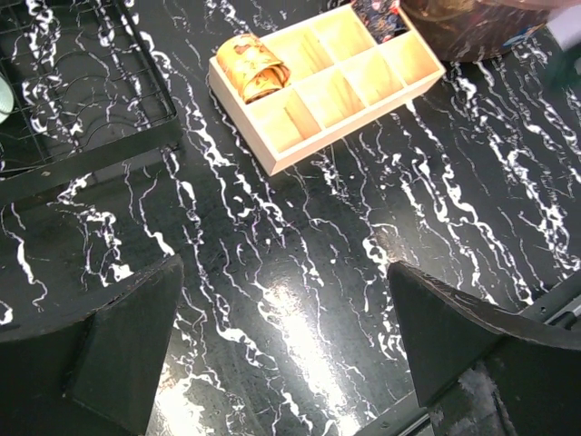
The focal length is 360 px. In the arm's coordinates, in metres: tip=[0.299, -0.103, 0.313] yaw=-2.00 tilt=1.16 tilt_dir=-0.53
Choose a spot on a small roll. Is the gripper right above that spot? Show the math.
Small roll: at (255, 72)
Going straight down, the gripper lands at: (235, 304)
Gap right in the picture ≈ 0.002 m
Gap up in the picture ≈ 0.263 m
Picture right, in the arm's axes = (cos(yaw), sin(yaw)) = (cos(-2.00), sin(-2.00)) = (-0.416, -0.909)
Picture up, in the arm's axes = (-sin(yaw), cos(yaw)) = (0.909, -0.416)
Move = gap right · picture right + gap up · picture up = 0.002 · (-0.416, -0.909) + 0.263 · (0.909, -0.416) = (0.238, -0.111) m
Goal = tip + move = (0.299, -0.103) + (0.238, -0.111) = (0.537, -0.214) m
Length of the move = √(0.238² + (-0.111)²) = 0.263 m
Lined up (within 0.02 m)? 0.263 ≥ 0.02, so no
